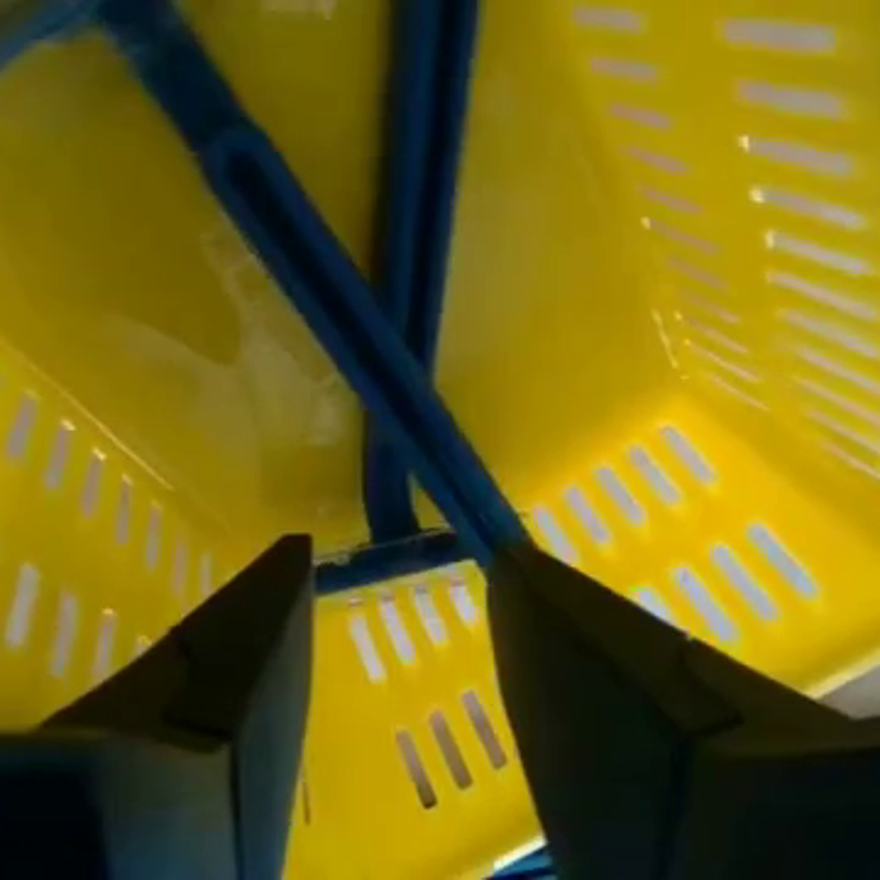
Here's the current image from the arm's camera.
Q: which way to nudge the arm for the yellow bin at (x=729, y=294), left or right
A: Right
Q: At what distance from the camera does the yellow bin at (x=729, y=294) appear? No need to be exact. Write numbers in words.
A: One hundred fifteen millimetres
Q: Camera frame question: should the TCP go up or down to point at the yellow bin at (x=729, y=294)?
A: Up
